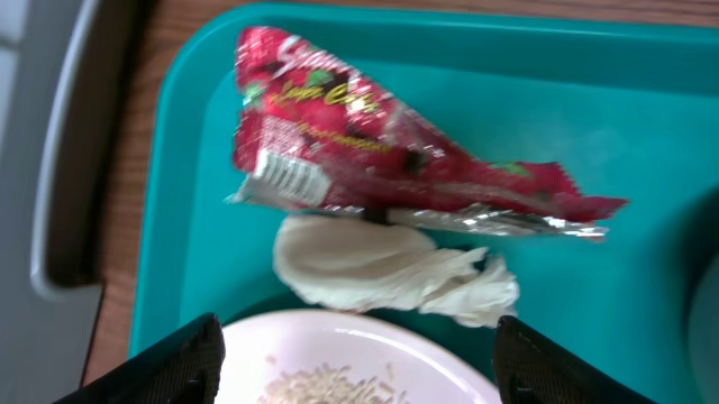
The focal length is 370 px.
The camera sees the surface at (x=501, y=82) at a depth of 14.2 cm.
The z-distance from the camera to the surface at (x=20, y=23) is 12.6 cm.
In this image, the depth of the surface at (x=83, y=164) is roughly 17.1 cm.
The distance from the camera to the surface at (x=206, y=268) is 17.5 cm.
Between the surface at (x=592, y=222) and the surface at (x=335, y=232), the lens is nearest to the surface at (x=592, y=222).
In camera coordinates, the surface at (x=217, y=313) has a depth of 17.4 cm.
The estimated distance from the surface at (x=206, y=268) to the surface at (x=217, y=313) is 2.2 cm.
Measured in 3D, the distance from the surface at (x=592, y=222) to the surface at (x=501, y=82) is 6.6 cm.
